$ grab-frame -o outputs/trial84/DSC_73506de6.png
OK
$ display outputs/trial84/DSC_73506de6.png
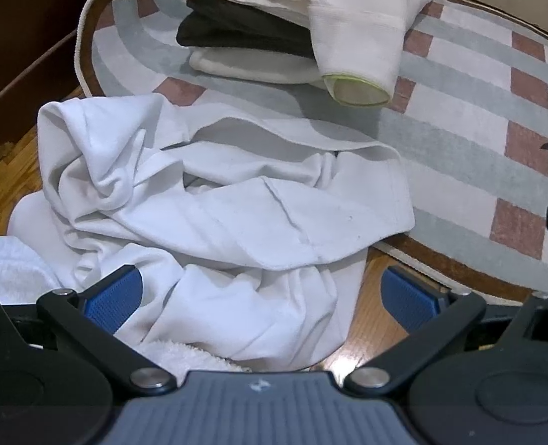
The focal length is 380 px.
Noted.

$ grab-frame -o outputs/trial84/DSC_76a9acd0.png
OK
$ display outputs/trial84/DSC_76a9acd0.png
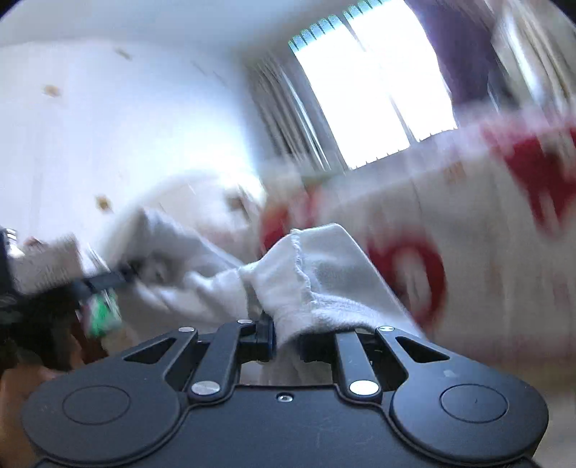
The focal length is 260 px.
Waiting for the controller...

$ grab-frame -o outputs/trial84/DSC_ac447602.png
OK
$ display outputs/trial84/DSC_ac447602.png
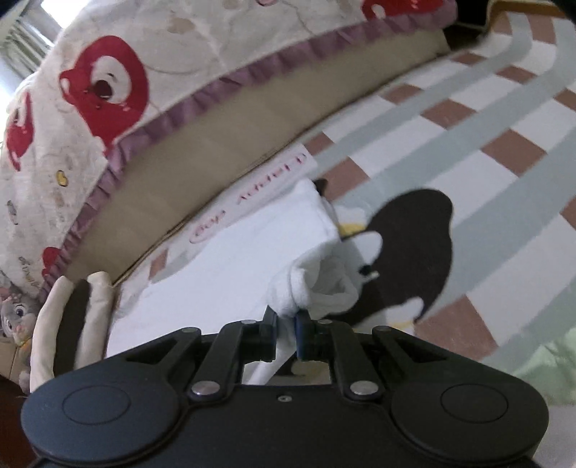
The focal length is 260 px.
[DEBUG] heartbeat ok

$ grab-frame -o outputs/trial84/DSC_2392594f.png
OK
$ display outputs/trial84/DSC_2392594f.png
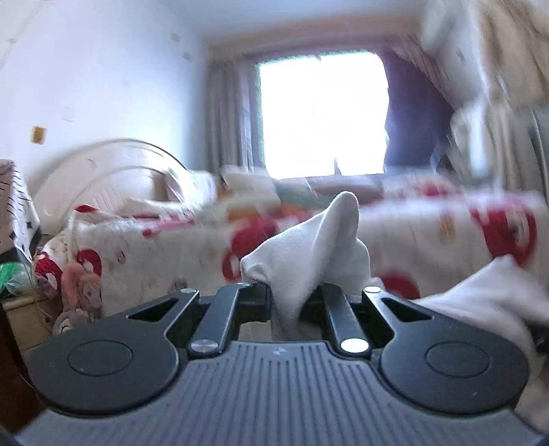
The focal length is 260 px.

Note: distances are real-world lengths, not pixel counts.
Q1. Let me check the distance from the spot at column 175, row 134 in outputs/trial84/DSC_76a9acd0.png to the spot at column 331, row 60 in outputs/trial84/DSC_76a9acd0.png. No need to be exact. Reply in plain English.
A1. Just about 165 cm.

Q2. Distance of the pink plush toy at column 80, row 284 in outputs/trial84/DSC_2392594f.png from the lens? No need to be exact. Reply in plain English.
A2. It's roughly 65 cm from the lens.

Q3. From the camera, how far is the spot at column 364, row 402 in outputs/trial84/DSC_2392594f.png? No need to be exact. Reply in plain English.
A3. 4 cm from the camera.

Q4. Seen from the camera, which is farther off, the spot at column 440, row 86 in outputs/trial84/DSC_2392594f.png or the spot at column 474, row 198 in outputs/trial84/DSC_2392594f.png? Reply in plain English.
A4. The spot at column 440, row 86 in outputs/trial84/DSC_2392594f.png, it's more distant.

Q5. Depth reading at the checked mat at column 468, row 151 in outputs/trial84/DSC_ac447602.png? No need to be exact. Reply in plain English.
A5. It's 26 cm away.

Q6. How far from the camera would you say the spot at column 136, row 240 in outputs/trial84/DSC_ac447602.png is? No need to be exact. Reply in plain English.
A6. It's 63 cm away.

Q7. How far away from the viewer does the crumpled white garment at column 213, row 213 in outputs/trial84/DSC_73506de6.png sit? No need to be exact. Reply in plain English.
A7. 32 cm or so.

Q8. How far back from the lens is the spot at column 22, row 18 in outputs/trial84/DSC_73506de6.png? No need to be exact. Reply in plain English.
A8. The depth is 36 cm.

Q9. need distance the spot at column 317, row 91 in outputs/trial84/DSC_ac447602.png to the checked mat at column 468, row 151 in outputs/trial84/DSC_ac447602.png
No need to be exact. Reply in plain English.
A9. About 34 cm, straight-line.

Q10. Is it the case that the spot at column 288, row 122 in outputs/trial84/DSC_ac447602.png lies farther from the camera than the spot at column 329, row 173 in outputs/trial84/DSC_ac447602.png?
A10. Yes

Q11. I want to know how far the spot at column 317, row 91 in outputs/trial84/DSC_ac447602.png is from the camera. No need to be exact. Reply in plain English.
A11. 47 cm from the camera.

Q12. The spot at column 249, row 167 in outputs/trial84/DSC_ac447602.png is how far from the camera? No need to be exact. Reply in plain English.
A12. Its depth is about 56 cm.

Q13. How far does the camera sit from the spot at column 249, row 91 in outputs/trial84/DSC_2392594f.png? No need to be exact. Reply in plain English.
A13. The spot at column 249, row 91 in outputs/trial84/DSC_2392594f.png sits about 240 cm away.

